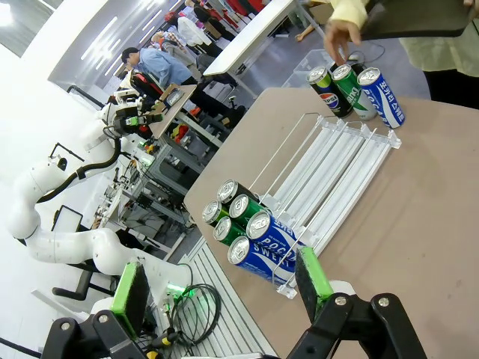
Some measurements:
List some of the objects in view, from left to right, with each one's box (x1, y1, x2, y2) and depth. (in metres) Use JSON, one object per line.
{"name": "white table", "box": [150, 85, 222, 148], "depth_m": 2.406}
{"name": "white table", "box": [153, 237, 276, 359], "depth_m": 0.712}
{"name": "green soda can", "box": [202, 200, 228, 227], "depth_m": 0.571}
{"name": "white table", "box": [204, 0, 324, 99], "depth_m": 1.869}
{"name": "cardboard box", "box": [204, 22, 222, 40], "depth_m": 4.131}
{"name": "green soda can", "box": [213, 217, 245, 246], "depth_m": 0.508}
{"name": "black soda can", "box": [217, 180, 257, 207], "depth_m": 0.568}
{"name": "blue soda can", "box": [228, 236, 295, 284], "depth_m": 0.447}
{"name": "green soda can", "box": [229, 194, 265, 229], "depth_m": 0.507}
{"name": "blue soda can", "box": [246, 211, 305, 261], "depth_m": 0.436}
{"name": "white can rack", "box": [250, 113, 401, 298], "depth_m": 0.580}
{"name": "clear plastic bin", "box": [281, 71, 310, 88], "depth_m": 2.565}
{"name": "clear plastic bin", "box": [294, 49, 333, 72], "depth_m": 2.482}
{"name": "black soda can", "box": [307, 66, 353, 117], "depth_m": 0.568}
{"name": "green soda can", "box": [332, 64, 377, 120], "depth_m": 0.511}
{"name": "blue soda can", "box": [358, 67, 405, 129], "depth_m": 0.442}

